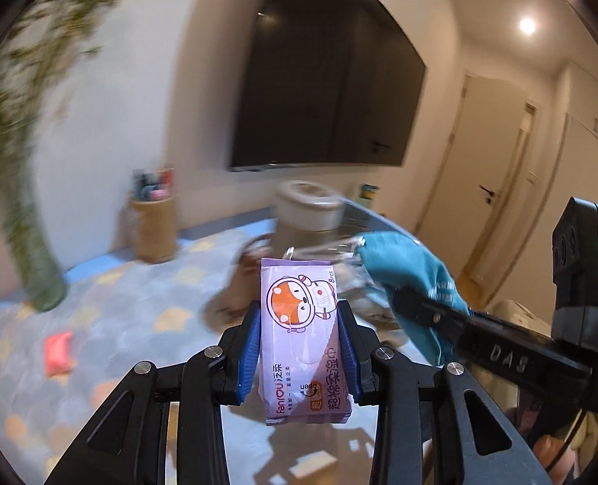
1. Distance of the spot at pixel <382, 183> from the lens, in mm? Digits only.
1280
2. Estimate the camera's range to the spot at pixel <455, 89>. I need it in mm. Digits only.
1516
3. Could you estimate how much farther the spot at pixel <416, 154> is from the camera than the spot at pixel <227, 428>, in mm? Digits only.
1289
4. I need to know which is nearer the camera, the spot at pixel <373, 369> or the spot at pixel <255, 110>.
spot at pixel <373, 369>
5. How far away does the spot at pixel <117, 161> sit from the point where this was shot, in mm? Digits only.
314
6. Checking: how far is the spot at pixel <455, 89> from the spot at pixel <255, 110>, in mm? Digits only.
2224
